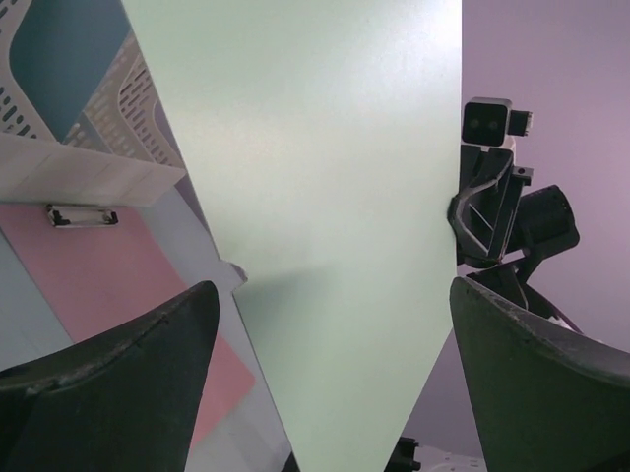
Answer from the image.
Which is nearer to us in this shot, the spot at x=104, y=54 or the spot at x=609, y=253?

the spot at x=104, y=54

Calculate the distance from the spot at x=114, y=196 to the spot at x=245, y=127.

20.0 in

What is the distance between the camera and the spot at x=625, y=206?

27.1 in

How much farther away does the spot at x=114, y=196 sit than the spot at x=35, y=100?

5.0 in

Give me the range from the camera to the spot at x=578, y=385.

2.7 in

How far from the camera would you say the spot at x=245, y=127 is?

5.3 in

